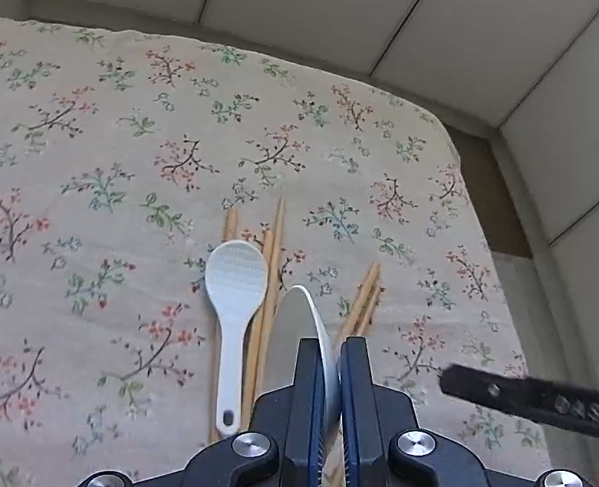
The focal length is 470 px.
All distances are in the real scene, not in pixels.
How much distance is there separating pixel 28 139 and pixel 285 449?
351 mm

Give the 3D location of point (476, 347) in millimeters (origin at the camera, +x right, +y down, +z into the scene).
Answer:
(158, 94, 397)

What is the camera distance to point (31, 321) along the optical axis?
266 mm

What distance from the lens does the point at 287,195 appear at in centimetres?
40.8

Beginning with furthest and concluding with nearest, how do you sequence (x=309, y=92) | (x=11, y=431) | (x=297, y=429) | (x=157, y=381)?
(x=309, y=92), (x=157, y=381), (x=11, y=431), (x=297, y=429)

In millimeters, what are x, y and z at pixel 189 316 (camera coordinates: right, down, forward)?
(-75, 50, 316)

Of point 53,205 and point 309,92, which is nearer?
point 53,205

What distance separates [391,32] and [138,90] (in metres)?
0.70

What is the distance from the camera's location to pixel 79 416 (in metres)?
0.25

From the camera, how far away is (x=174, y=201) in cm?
36.0

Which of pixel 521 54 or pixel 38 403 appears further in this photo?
pixel 521 54

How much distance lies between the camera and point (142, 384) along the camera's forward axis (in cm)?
27.7

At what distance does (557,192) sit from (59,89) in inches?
39.13

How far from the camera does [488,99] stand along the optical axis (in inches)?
42.75

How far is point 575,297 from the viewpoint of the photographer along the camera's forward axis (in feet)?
2.85

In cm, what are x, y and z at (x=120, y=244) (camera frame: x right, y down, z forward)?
(-12.8, 0.1, 32.2)

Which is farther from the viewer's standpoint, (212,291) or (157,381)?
(212,291)

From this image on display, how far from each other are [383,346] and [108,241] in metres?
0.22

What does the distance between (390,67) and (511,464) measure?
888mm

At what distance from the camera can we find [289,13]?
0.88 m

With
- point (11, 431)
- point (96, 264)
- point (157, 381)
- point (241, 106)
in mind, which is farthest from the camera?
point (241, 106)

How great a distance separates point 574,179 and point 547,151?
0.393 feet

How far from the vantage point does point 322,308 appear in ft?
1.18
